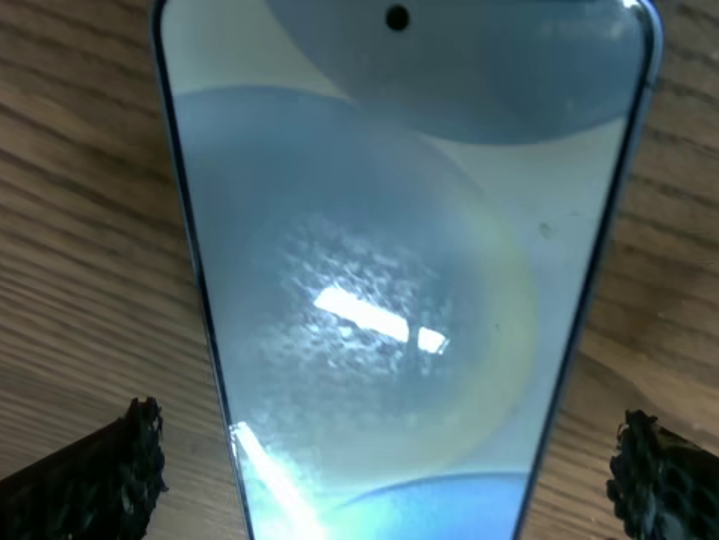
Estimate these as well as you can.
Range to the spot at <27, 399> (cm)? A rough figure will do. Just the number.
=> 13
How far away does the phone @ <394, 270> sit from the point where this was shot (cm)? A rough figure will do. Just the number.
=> 9
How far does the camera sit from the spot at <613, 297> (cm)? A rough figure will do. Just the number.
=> 10
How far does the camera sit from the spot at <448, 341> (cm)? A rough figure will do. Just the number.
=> 10
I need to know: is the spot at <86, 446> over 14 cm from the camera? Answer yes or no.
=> No
